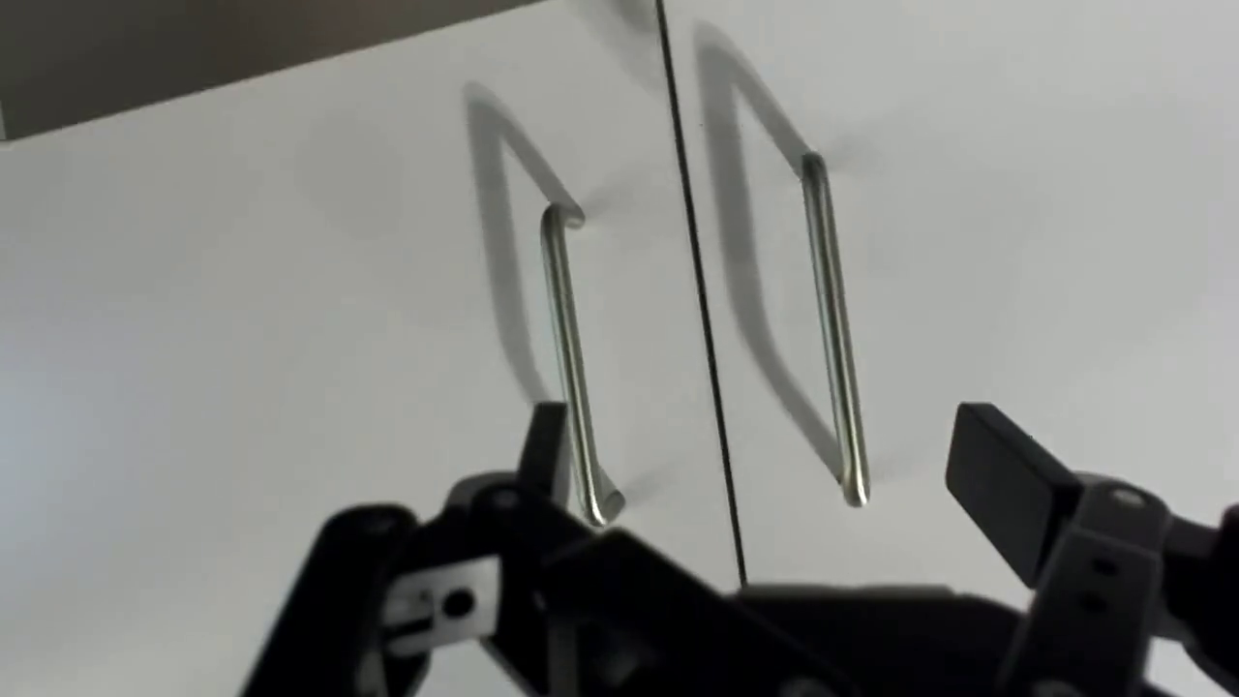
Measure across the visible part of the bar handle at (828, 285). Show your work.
Physical size ≈ 11.1 cm
Edges: (812, 153), (857, 507)
Size in the image = √((857 - 812)² + (507 - 153)²) = 357 px
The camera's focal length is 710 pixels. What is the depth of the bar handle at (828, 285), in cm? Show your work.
Depth = focal length × physical size / size in the image = 710 × 11.1 / 357 = 22.1 cm
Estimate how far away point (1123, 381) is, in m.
0.235
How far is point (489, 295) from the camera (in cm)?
26.3
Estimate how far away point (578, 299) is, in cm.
25.7
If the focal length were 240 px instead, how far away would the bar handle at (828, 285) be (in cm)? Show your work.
Depth = focal length × physical size / size in the image = 240 × 11.1 / 357 = 7.5 cm
